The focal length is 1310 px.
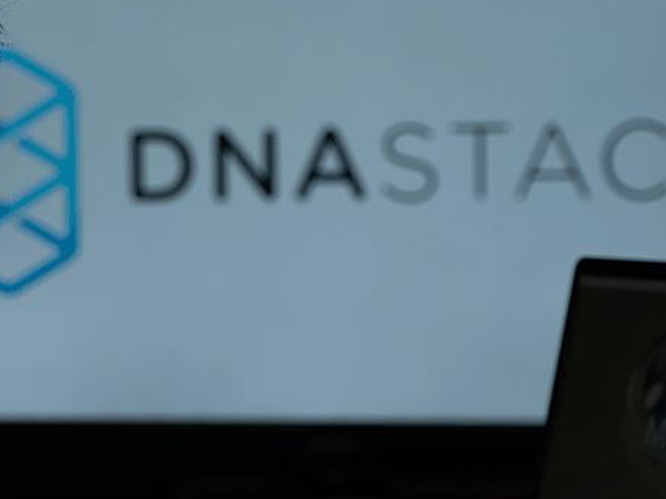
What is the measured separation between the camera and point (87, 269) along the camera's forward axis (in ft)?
6.81

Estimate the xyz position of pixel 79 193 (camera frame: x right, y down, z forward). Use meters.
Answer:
(-0.41, -0.09, 2.07)

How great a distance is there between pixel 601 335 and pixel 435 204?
878 mm

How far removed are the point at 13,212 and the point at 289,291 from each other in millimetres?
460

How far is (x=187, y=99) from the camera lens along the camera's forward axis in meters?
2.07

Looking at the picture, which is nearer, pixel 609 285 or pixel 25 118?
pixel 609 285

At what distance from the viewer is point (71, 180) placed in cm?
207

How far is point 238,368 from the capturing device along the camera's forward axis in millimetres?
2091

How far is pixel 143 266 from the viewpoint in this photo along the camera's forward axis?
2084 millimetres

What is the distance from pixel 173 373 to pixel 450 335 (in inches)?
17.5

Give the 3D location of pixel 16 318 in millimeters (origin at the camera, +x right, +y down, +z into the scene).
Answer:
(-511, 112, 2075)

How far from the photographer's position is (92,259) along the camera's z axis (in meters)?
2.08

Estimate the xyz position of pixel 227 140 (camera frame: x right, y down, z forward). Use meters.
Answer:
(-0.17, -0.17, 2.08)

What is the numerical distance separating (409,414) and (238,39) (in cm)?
65

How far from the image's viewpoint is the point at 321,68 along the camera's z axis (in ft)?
6.80

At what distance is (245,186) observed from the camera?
2083 millimetres

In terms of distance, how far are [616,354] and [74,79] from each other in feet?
3.72

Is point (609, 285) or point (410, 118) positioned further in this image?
point (410, 118)

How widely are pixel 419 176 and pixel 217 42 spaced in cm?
38

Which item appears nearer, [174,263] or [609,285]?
[609,285]

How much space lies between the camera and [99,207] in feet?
6.81
